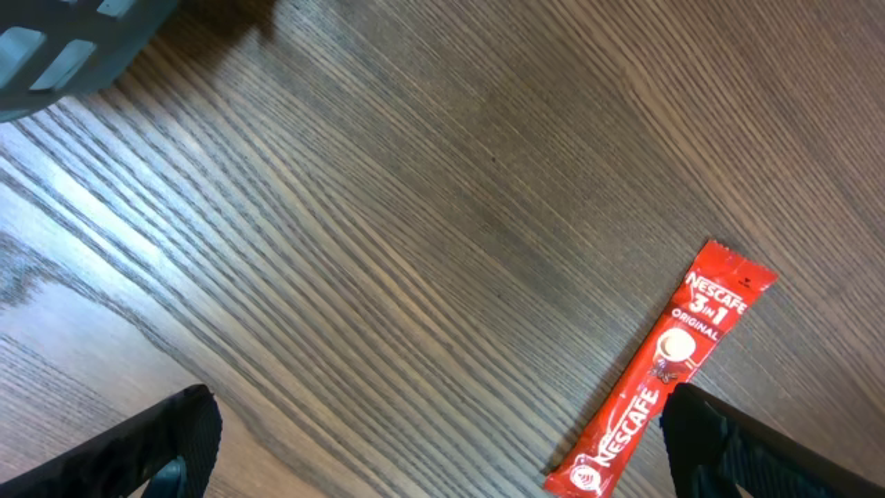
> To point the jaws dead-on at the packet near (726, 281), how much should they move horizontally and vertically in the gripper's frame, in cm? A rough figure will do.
Right 14 centimetres, down 4 centimetres
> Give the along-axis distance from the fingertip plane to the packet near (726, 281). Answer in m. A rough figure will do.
0.12 metres
